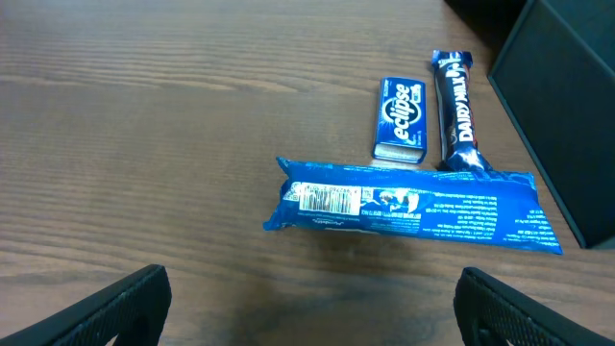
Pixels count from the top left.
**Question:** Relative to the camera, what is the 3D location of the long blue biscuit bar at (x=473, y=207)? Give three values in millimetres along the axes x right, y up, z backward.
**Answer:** (97, -20, -184)

